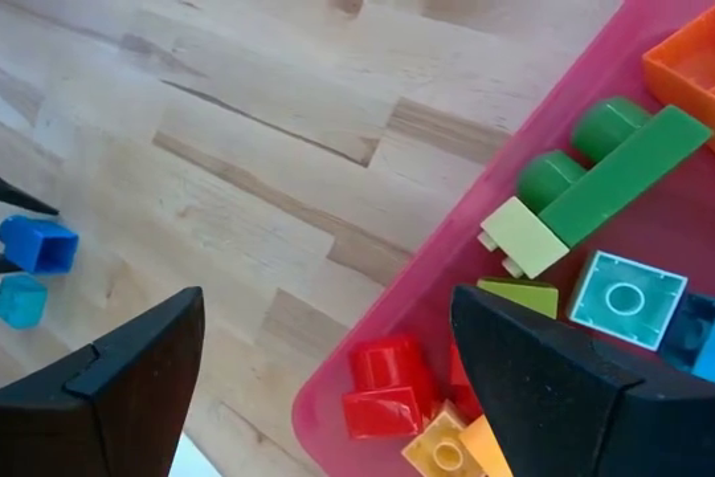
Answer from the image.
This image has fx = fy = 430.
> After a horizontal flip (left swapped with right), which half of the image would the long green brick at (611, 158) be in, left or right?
left
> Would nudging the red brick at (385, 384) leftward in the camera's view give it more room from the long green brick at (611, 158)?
yes
